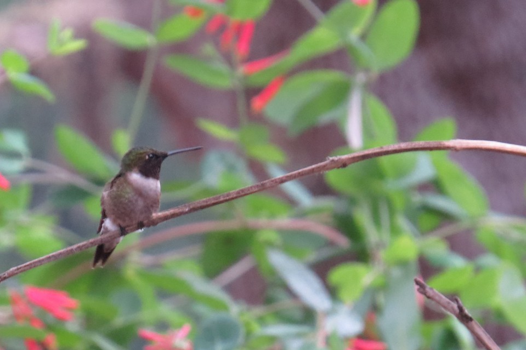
**Question:** Distance of the thin brown branch @ (216, 227) relative to the hummingbird @ (131, 194), in mm? Roughly is fine. Say it as you would aloud.
**Answer:** one hundred sixty-four millimetres

**Question:** Of the hummingbird @ (131, 194) and the thin brown branch @ (216, 227), which is a longer way from the camera?
**Answer:** the thin brown branch

**Question:** please estimate depth for the spot at (362, 121)
In mm, please. Roughly is fine. Say it as you would aloud.
**Answer:** six hundred forty-two millimetres

**Question:** Where along the depth axis is the spot at (349, 288), counting from the camera, in mm? Roughly is fine. Say it as you would aloud.
**Answer:** five hundred eighty-eight millimetres

**Question:** Distance from camera to the spot at (398, 80): does it exceed 2000 millimetres?
**Answer:** no

**Question:** What is the distance between the camera and the spot at (346, 12), in mm? Roughly is fine. Say it as you would aloud.
**Answer:** five hundred ninety-three millimetres

**Question:** How far are the spot at (346, 12) and the spot at (349, 288) from each other, in mm? Roughly is fine. Say it as you would aloud.
**Answer:** one hundred fifty-one millimetres

